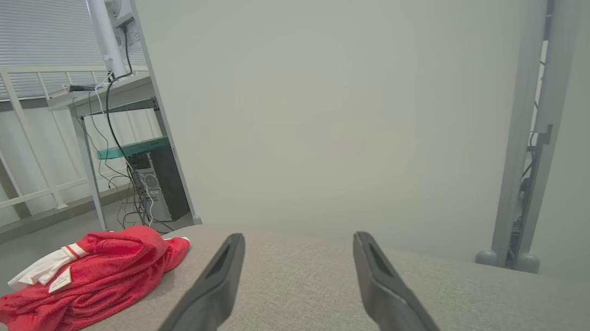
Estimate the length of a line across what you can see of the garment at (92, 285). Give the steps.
Physical size: about 10.2 cm
Endpoints: (71, 244), (109, 316)
Apparent size = sqrt((109 - 71)^2 + (316 - 244)^2) = 81 px
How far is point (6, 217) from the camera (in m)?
1.527
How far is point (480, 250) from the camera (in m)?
0.571
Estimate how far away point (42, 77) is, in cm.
153.0
